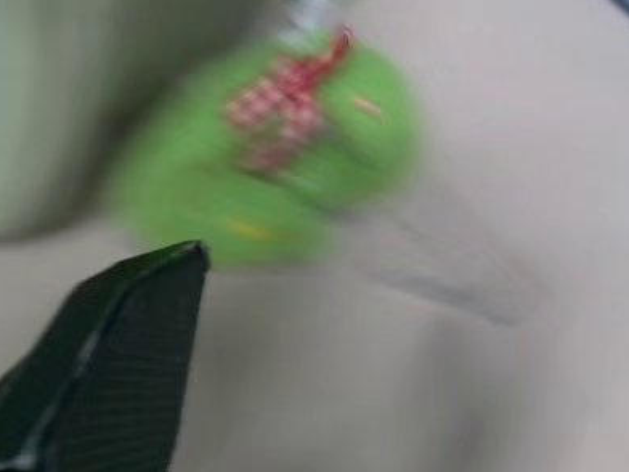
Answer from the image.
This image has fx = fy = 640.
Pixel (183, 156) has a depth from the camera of 16.3 cm.
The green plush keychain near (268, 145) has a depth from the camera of 16.7 cm.
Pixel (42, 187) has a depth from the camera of 14.6 cm.
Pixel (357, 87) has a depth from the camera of 16.8 cm.
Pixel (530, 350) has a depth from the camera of 18.8 cm.
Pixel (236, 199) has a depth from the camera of 17.1 cm.
